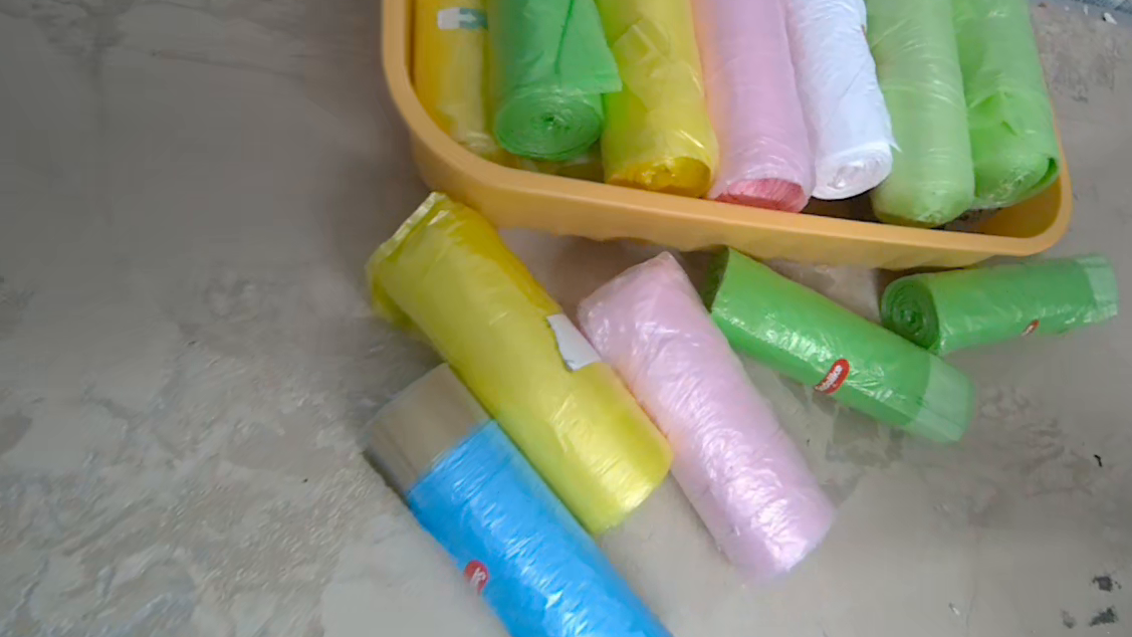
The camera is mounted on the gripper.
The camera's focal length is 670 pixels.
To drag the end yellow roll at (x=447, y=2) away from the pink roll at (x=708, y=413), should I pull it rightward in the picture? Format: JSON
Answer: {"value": "no"}
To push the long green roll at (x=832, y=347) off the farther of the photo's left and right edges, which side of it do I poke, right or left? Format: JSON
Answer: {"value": "right"}
